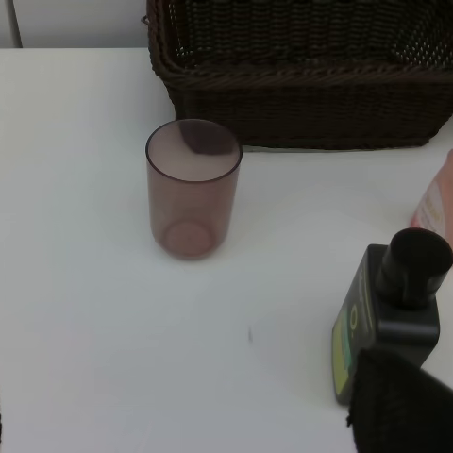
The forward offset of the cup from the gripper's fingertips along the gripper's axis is 10.7 inches.
